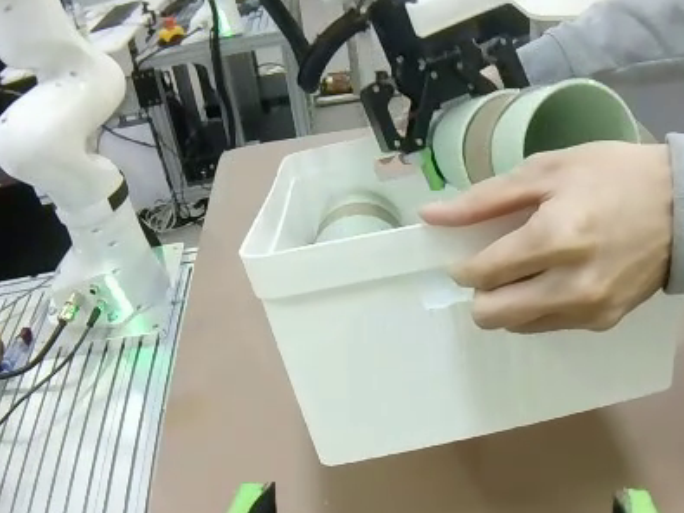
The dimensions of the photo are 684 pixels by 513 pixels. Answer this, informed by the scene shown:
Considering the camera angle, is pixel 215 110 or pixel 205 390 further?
pixel 215 110

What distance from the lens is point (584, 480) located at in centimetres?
49.1

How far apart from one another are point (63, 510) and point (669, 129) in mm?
3234

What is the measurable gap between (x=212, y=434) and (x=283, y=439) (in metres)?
0.08

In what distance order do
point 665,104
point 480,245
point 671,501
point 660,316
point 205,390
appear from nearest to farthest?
point 480,245 → point 660,316 → point 671,501 → point 205,390 → point 665,104

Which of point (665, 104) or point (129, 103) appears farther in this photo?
point (665, 104)

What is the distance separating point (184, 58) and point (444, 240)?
2.25m

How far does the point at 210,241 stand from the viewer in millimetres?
886

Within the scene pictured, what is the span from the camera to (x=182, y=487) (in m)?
0.55

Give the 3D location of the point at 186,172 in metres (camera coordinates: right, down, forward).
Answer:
(-0.683, -0.372, 2.643)

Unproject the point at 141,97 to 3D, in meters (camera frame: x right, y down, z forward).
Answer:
(-0.838, -0.664, 2.435)

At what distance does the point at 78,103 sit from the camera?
31.39 inches

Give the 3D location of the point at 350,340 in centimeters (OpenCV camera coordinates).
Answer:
(0.5, 5.2, 38.0)

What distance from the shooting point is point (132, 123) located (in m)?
2.59

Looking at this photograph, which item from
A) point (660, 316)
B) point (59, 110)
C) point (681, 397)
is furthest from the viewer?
point (59, 110)

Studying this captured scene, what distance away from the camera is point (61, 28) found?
76.2 cm

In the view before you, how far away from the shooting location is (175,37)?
2.38 m

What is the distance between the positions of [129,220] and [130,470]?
1.303 ft

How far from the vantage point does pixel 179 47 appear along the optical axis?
2.32 m

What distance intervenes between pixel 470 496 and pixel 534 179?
322 millimetres

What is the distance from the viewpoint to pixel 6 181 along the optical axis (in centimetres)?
222.7

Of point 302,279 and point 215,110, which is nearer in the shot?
point 302,279

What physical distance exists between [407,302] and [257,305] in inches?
16.38
